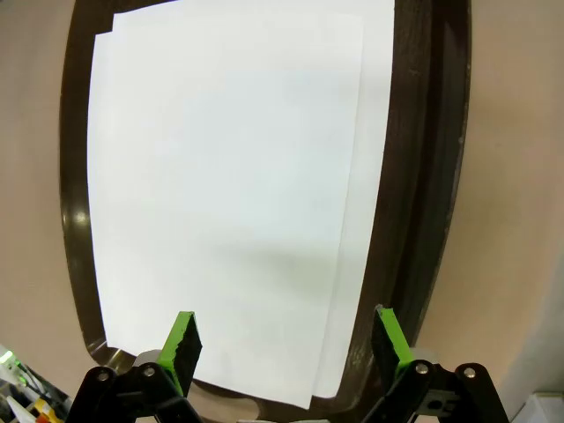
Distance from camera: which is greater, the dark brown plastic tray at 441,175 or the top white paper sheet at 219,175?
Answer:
The top white paper sheet is farther.
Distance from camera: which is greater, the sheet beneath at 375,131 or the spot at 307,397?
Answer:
The spot at 307,397 is farther.
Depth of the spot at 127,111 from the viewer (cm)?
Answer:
Around 21.2 cm.
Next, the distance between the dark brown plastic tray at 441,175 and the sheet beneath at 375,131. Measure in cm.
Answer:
It comes to 4.6 cm.
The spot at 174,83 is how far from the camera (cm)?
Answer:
About 19.8 cm from the camera.
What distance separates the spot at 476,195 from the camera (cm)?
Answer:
I'd say 17.2 cm.
